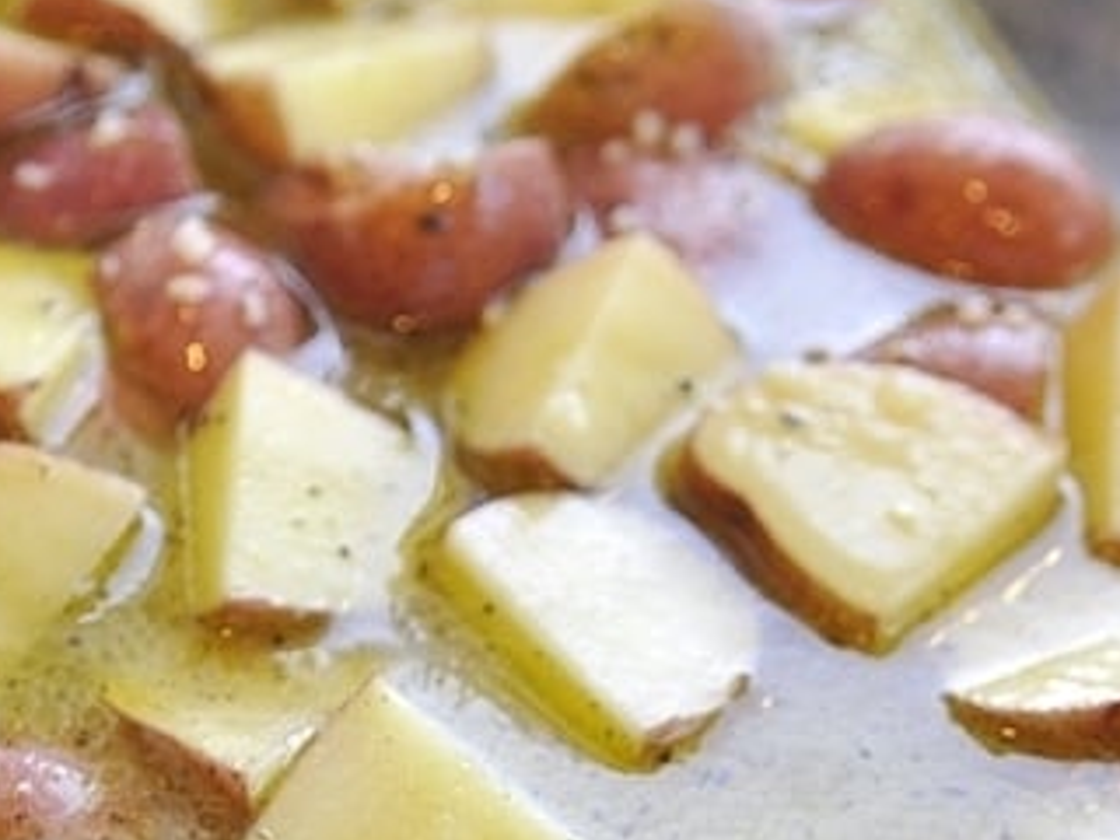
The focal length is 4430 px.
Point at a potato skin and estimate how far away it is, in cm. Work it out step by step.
Pixel: (971, 201)
Edge pixels: (824, 173), (1118, 229)
Span in pixels = √((1118 - 824)² + (229 - 173)²) = 299 px
True span ≈ 4.0 cm
Distance from the camera = focal length × true span / span in pixels = 4430 × 4.0 / 299 = 59.3 cm
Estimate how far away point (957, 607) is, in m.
0.544
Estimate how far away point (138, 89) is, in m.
0.619
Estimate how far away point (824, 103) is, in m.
0.620
